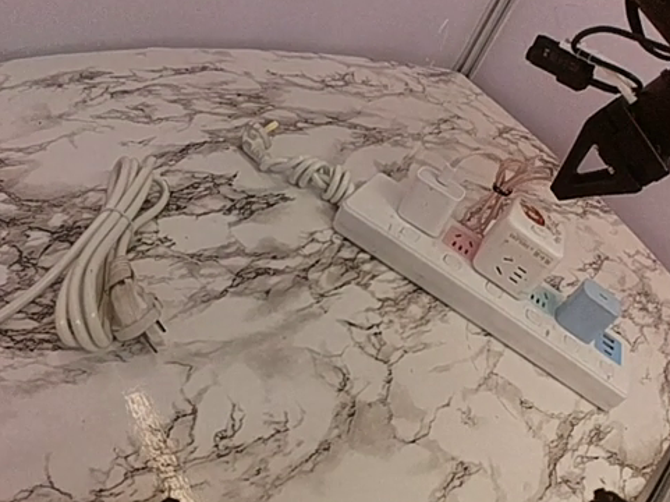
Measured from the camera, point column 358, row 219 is 38.2cm away.
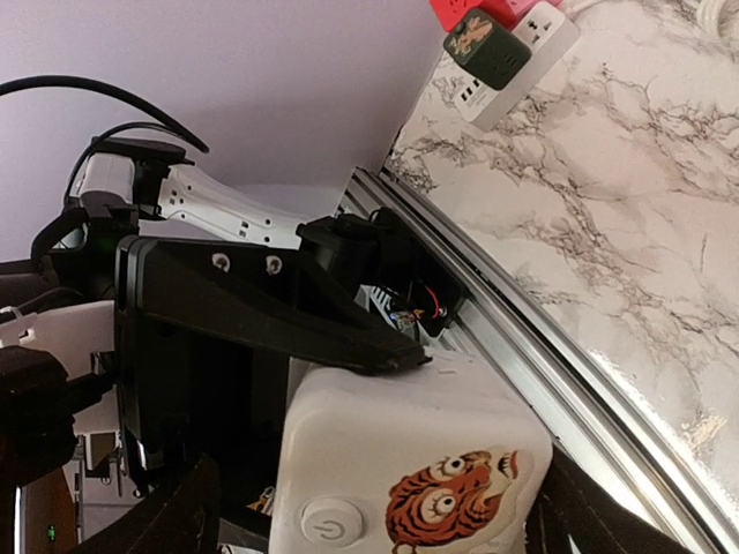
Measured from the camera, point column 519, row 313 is 35.3cm away.
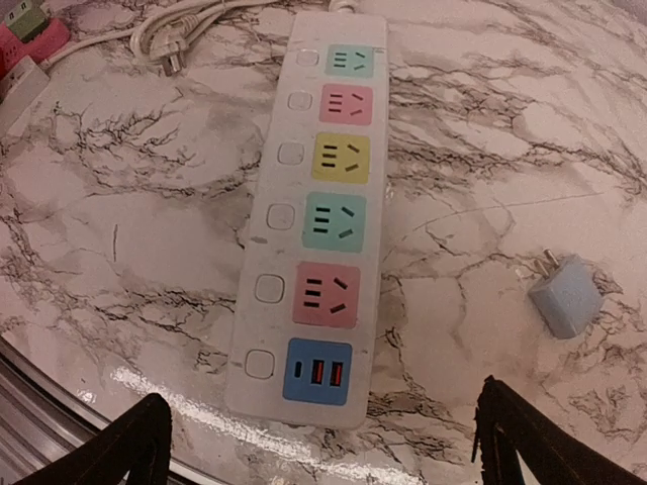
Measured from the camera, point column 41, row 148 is 26.1cm away.
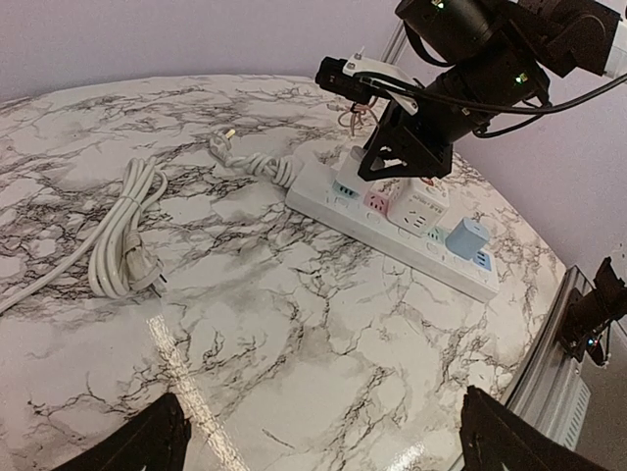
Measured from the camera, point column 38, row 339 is 19.0cm away.
